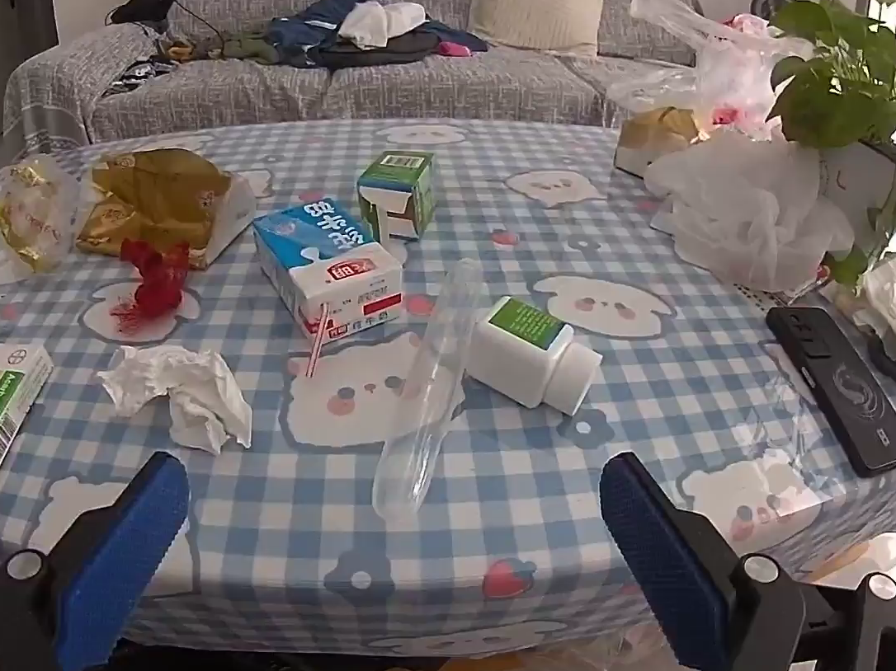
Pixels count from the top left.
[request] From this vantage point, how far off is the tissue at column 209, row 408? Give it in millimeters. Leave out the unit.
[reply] 252
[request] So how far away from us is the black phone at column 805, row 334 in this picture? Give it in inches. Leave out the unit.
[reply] 12.0
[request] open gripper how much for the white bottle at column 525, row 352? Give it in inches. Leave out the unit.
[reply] 2.7
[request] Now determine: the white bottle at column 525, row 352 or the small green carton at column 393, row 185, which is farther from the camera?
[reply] small green carton
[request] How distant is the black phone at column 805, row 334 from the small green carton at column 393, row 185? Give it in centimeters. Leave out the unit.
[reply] 35.2
